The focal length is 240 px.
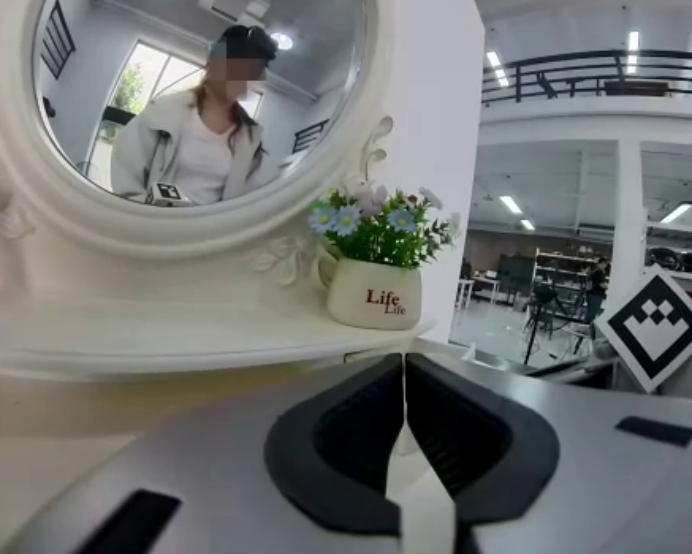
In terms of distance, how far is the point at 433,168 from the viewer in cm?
50.7

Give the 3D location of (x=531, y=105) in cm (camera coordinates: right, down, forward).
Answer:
(194.0, -185.6, 166.0)

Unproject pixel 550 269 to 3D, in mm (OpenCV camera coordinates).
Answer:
(3967, -5, 3640)

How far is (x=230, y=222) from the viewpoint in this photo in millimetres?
252

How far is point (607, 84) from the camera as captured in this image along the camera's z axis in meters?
1.129

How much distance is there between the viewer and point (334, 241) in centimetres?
29.3

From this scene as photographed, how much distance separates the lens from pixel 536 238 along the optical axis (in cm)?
374.8

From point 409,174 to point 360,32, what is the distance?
0.947 ft

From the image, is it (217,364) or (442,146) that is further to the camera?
(442,146)

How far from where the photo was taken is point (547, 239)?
3.640 m

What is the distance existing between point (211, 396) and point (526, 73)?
13.030ft

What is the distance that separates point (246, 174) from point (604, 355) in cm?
38.5

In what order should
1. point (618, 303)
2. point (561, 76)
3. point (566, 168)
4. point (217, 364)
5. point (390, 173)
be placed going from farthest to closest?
point (566, 168) > point (561, 76) > point (390, 173) > point (217, 364) > point (618, 303)

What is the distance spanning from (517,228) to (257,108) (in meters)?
5.117

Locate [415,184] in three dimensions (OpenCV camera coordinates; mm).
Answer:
(144, -198, 468)

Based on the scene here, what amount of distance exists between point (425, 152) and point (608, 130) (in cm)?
257.8

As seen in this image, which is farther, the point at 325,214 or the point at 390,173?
the point at 390,173

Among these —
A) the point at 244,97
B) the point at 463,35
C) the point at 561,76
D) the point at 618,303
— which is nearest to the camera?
the point at 618,303

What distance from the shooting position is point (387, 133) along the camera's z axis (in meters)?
0.360

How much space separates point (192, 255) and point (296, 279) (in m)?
0.132

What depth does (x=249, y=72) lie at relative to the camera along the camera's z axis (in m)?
0.237

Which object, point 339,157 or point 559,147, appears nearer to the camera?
point 339,157

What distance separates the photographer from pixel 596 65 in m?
1.136
